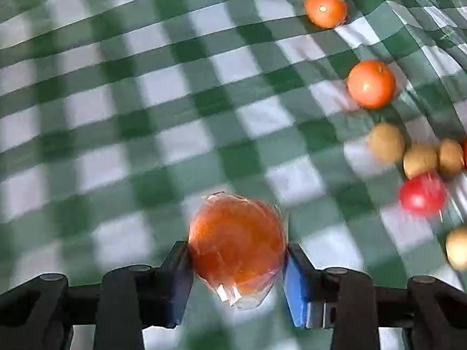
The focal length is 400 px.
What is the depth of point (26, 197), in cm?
25.3
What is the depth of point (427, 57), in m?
0.318
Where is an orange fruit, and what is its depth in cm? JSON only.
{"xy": [369, 80], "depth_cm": 29.1}
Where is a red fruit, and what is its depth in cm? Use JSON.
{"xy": [423, 195], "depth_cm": 25.0}
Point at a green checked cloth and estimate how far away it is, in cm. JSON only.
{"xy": [66, 41], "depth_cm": 33.0}
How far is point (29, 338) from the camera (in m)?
0.063
